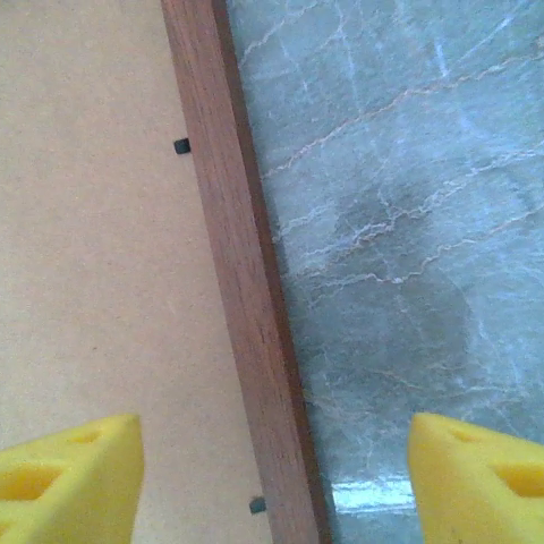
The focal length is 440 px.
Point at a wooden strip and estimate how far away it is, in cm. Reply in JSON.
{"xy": [198, 28], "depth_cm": 12.7}
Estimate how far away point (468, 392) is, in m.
0.133
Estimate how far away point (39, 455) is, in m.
0.072
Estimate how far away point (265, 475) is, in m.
0.138
